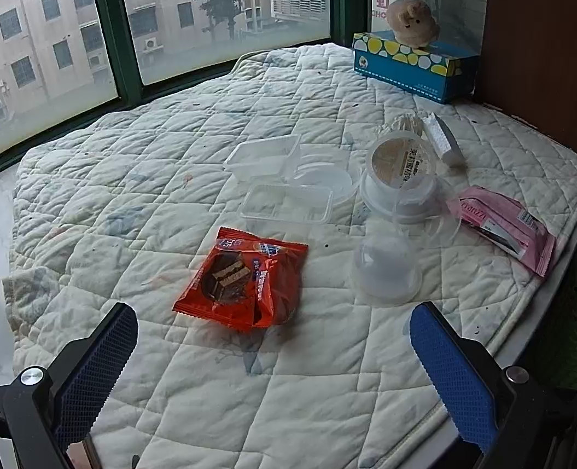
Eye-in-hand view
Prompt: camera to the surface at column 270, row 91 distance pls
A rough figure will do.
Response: About 24 in.

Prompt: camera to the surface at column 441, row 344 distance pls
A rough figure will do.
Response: About 4 in.

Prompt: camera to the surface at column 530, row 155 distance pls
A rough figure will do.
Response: About 16 in.

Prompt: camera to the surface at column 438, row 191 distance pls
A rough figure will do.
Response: About 14 in.

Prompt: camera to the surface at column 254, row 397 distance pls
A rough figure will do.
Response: About 9 in.

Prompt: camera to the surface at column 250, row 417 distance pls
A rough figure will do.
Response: About 8 in.

